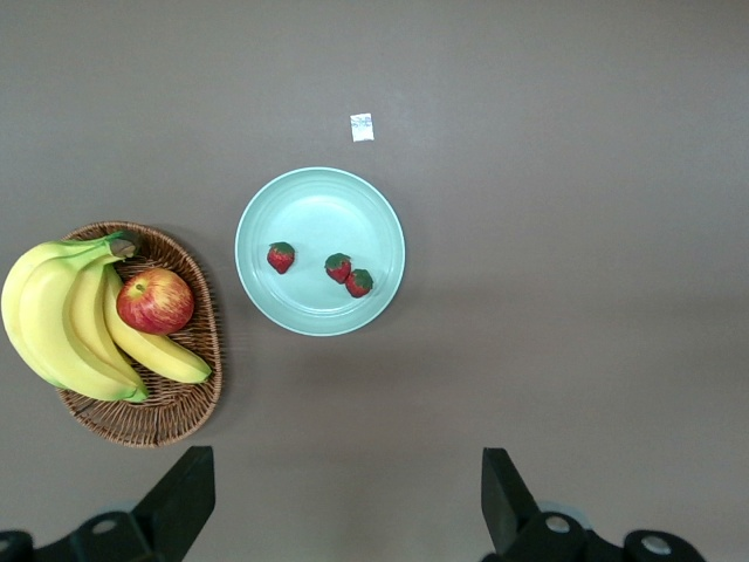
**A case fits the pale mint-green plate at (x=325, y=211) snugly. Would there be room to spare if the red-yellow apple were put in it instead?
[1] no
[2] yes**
[2] yes

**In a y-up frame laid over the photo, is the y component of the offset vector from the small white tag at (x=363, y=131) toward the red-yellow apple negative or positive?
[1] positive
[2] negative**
[2] negative

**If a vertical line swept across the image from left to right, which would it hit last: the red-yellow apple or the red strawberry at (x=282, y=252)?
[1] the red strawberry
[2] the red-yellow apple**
[1] the red strawberry

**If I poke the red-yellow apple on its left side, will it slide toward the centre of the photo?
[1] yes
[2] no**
[1] yes

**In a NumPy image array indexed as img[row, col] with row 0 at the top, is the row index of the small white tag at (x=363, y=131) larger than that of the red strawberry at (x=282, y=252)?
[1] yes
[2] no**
[2] no

